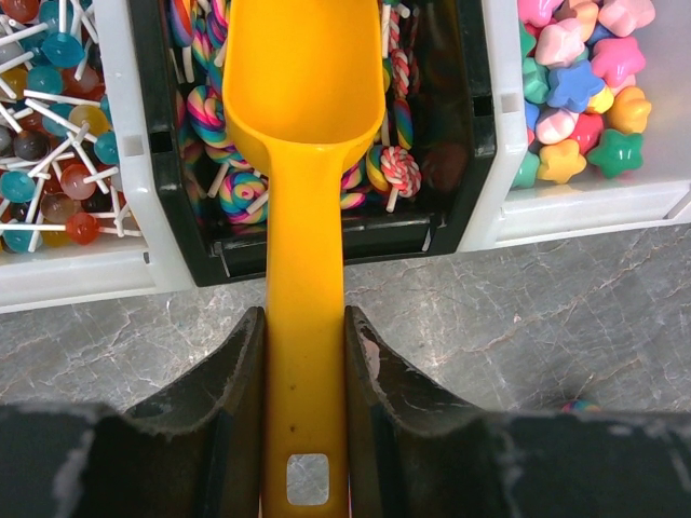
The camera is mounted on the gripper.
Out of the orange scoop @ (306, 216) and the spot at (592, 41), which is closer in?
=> the orange scoop @ (306, 216)
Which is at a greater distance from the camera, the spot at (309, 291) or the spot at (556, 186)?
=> the spot at (556, 186)
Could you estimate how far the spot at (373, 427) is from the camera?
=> approximately 7.1 centimeters
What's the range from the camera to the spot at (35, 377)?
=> approximately 22.5 centimeters
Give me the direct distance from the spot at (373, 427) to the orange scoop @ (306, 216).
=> approximately 8.1 centimeters
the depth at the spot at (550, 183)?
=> approximately 24.3 centimeters
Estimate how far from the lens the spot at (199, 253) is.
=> approximately 18.2 centimeters
